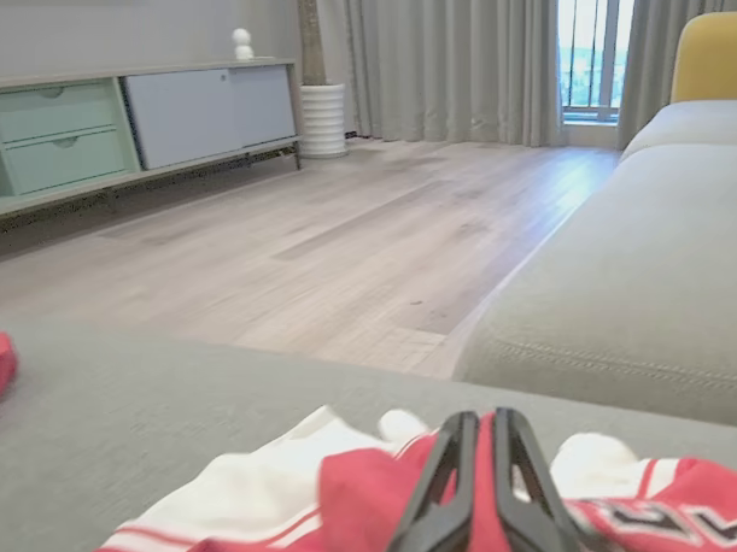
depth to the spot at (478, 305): 1.42m
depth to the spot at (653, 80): 3.13m
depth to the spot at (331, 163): 3.28m
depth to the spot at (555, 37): 3.35m
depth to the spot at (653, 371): 0.45m
